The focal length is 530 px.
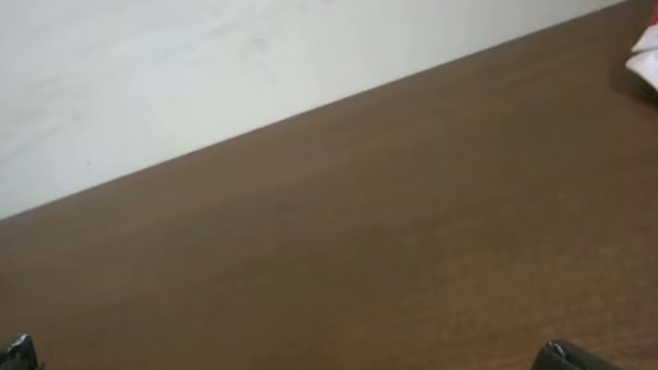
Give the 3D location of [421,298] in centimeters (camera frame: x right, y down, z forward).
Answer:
(5.6, 7.0, 33.4)

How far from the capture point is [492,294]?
317 mm

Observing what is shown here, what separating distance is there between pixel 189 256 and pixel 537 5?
17.71 inches

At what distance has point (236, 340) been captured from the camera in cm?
35.6

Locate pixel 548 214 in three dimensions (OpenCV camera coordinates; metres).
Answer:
(0.143, 0.019, 0.356)

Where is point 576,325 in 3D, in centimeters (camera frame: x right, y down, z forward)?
(12.7, 7.2, 28.3)

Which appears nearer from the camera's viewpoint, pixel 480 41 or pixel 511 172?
pixel 511 172

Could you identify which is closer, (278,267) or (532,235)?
(532,235)

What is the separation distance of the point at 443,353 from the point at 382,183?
185 millimetres

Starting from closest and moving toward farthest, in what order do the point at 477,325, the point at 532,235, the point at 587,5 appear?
the point at 477,325 → the point at 532,235 → the point at 587,5

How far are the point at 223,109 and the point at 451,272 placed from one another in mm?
381

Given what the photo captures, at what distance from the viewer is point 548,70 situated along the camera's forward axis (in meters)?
0.515

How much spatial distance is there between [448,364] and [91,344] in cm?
27.9

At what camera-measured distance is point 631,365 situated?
256 mm

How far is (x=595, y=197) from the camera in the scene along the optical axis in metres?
0.355

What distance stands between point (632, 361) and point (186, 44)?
1.665ft

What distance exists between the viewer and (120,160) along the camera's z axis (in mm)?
656

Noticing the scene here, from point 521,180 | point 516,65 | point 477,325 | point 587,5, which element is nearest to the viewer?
point 477,325

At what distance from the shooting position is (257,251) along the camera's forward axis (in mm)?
434

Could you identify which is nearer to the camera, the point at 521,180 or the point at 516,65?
the point at 521,180

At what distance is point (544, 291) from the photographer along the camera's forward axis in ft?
1.009

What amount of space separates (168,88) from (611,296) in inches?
19.58

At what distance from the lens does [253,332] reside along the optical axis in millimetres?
356
